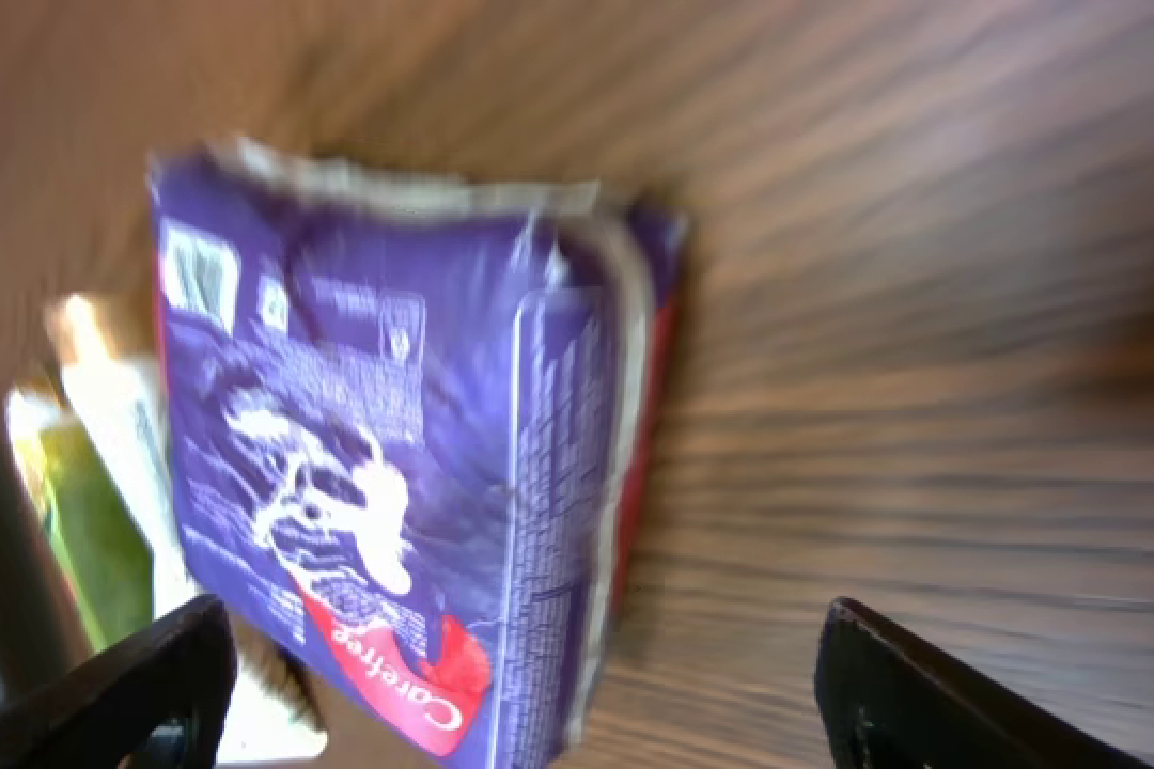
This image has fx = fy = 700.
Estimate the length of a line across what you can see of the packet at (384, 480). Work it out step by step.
Physical size ≈ 13.3 cm
Edge pixels: (357, 700), (421, 179)
Size in the image = √((421 − 357)² + (700 − 179)²) = 525 px
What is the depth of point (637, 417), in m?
0.136
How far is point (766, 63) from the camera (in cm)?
12.8
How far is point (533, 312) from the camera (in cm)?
11.4
